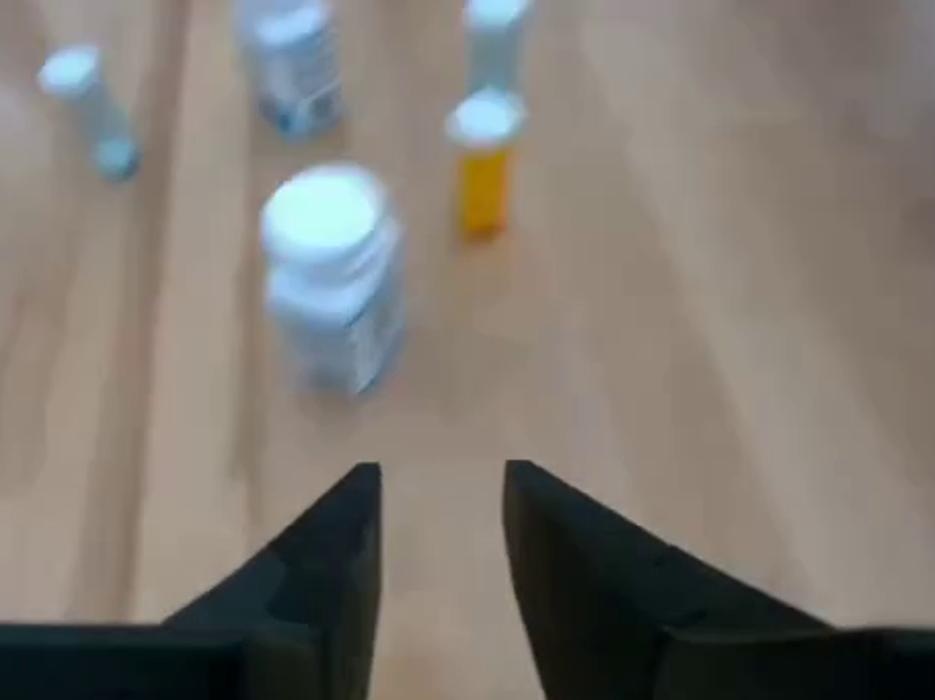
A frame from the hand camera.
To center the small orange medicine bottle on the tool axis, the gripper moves 0.033 m to the right and 0.057 m up.
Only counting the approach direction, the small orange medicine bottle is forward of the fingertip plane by 0.192 m.
